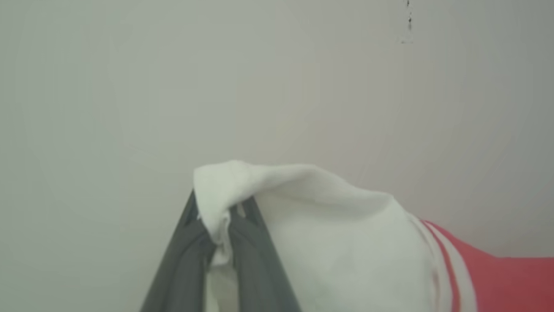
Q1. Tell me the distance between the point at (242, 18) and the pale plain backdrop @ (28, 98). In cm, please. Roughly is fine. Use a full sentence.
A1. Taking depth into account, the point at (242, 18) and the pale plain backdrop @ (28, 98) are 25 cm apart.

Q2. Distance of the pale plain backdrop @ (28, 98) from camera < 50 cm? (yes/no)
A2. Yes.

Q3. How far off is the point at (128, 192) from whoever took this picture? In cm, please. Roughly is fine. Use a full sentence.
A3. In camera coordinates, the point at (128, 192) has a depth of 26 cm.

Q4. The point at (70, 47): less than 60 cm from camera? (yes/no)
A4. Yes.

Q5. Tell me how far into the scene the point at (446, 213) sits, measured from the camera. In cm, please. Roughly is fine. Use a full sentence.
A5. Seen from the camera, the point at (446, 213) lies at a depth of 33 cm.

